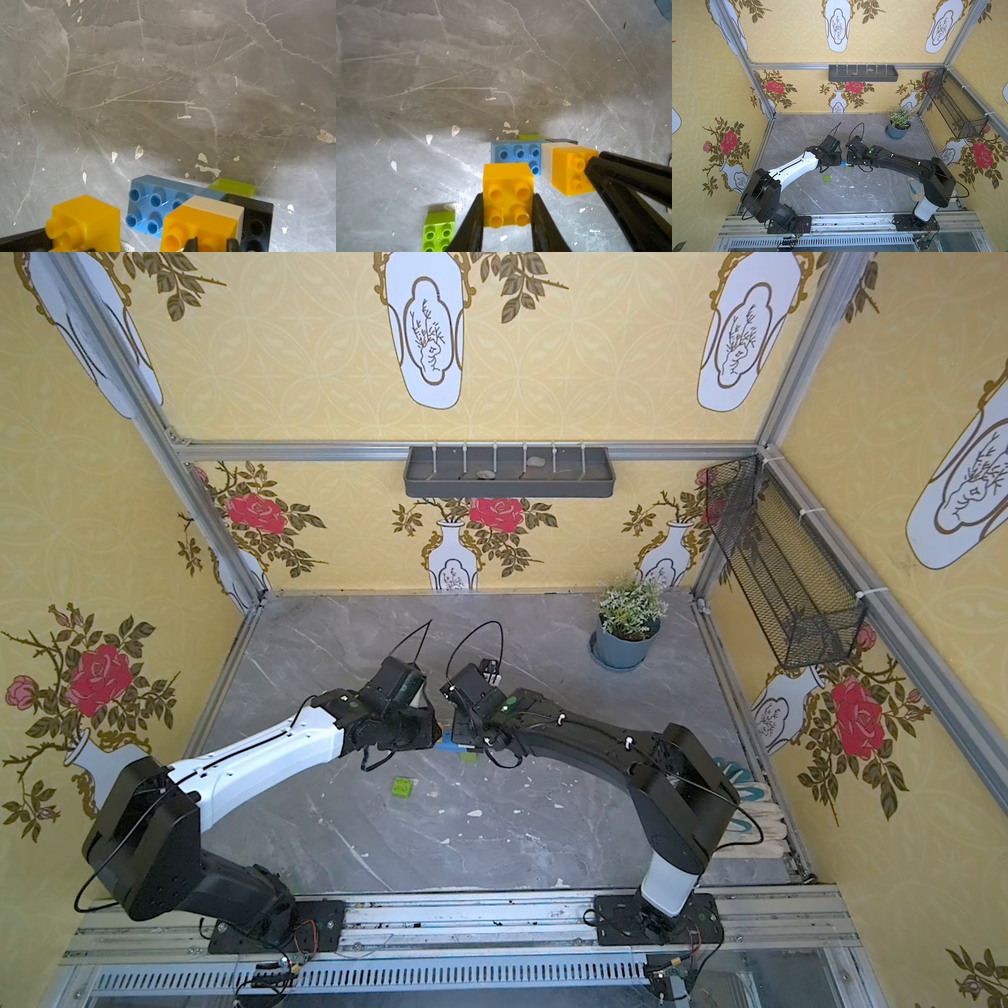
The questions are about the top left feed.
Q1. What's the z-distance of pixel (293,202) from the camera?
[1] 63.7 centimeters [2] 24.0 centimeters [3] 39.1 centimeters [4] 14.8 centimeters
A1. [4]

Q2. I'm trying to tell which is farther from the camera, pixel (266,96) or the yellow square located at (182,227).
[1] pixel (266,96) [2] the yellow square located at (182,227)
A2. [1]

Q3. Guess how far pixel (320,7) is from the lens.
[1] 6.6 centimeters [2] 9.6 centimeters [3] 14.0 centimeters
A3. [3]

Q4. how far away is pixel (93,132) from the camera in this shot
[1] 22.7 centimeters [2] 37.5 centimeters
A4. [1]

